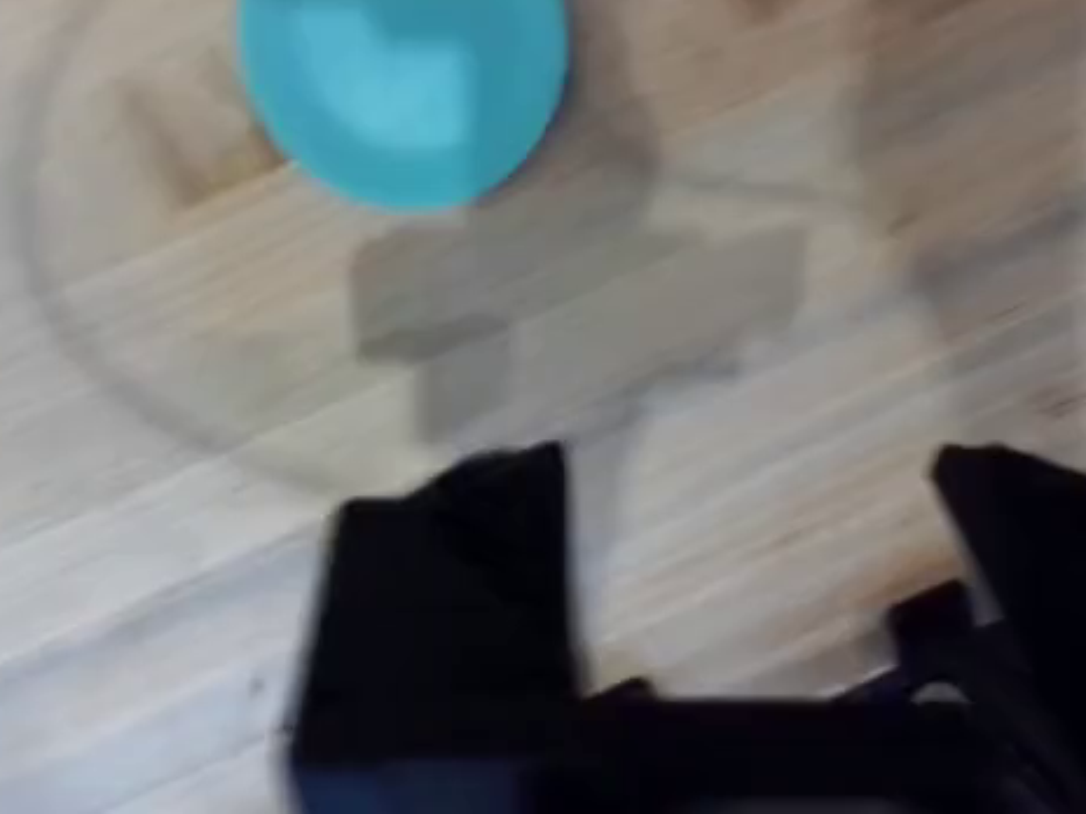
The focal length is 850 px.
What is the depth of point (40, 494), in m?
0.343
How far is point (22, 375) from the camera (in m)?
0.326
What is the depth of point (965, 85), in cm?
35.5
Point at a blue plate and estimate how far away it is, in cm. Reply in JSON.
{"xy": [406, 66], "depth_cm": 31.0}
